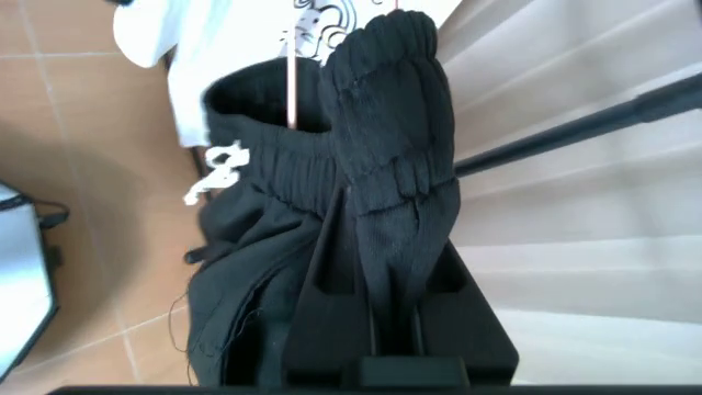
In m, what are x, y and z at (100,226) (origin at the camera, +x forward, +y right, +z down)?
(1.009, -0.723, 0.079)

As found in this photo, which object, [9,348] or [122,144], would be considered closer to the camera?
[9,348]

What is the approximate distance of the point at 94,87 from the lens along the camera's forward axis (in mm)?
1068

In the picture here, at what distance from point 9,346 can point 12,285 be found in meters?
0.118

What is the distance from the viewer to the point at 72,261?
0.959 m

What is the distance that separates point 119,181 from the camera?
1.058 metres

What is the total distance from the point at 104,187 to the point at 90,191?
0.123 feet

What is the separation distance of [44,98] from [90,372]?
0.784m

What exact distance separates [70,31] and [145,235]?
0.669 metres

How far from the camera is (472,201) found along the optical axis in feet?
2.835

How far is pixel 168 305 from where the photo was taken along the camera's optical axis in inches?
42.01

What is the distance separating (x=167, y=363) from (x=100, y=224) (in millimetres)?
456

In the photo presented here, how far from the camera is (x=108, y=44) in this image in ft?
3.651

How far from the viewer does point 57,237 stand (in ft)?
3.113

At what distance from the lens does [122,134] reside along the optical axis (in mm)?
1085

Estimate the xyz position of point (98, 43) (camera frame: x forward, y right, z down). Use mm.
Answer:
(1095, -796, -495)

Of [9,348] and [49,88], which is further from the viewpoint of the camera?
[49,88]

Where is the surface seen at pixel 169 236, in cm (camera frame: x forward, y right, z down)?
(110.3, -56.7, 11.8)

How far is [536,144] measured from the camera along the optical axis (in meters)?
0.343

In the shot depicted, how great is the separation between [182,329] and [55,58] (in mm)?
900
